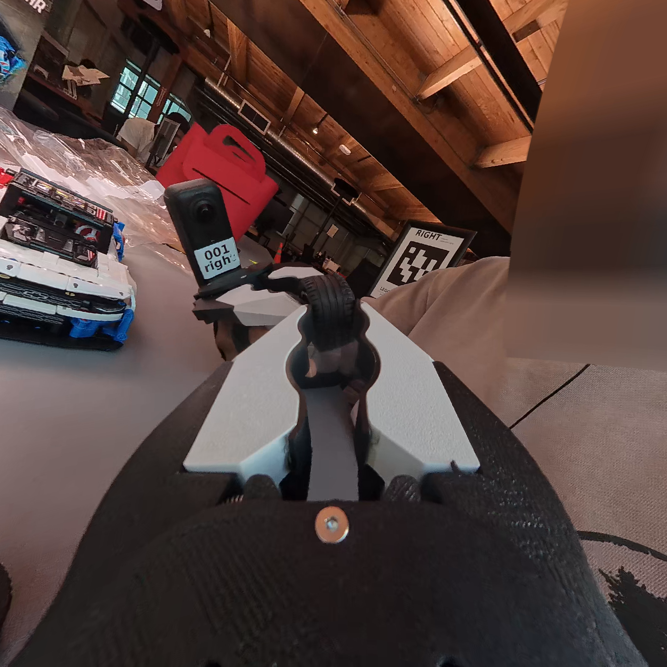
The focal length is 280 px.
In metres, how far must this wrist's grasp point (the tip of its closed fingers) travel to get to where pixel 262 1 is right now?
4.562

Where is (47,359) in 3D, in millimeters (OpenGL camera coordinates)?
(-194, -18, -190)

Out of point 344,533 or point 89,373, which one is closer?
point 344,533

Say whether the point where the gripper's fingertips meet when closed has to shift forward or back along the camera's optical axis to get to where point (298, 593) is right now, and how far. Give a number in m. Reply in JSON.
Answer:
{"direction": "back", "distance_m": 0.110}

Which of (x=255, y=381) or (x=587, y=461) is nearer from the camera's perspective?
(x=255, y=381)

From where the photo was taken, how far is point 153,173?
228.5 cm

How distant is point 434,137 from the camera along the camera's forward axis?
3777 millimetres

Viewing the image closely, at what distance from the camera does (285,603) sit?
41 mm

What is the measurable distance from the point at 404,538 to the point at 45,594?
144 millimetres

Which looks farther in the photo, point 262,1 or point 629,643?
point 262,1

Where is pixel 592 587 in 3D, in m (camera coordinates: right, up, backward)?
(0.043, -0.042, -0.047)

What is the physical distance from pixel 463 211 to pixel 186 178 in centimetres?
456.0

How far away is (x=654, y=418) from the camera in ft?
0.571

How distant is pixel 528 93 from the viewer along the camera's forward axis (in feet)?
7.962

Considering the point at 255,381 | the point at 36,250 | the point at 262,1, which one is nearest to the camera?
the point at 255,381

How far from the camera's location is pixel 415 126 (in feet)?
12.026

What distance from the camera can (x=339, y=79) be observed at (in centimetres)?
334.6

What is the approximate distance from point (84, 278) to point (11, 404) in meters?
0.101

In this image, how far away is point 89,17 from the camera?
4.091 metres

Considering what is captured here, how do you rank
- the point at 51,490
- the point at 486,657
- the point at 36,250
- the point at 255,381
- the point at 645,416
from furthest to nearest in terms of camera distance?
the point at 36,250 > the point at 645,416 > the point at 51,490 > the point at 255,381 > the point at 486,657

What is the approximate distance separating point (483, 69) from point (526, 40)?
552 millimetres

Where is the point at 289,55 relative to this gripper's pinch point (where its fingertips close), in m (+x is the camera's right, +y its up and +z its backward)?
(-0.498, 3.114, -2.991)

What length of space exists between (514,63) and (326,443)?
3.413 m

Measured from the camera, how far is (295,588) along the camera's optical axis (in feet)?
0.140

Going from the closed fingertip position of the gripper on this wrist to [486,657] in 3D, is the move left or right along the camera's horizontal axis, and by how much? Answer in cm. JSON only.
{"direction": "right", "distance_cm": 2.0}

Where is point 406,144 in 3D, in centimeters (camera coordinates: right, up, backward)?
(100.2, 257.5, -381.6)

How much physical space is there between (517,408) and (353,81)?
14.506 feet
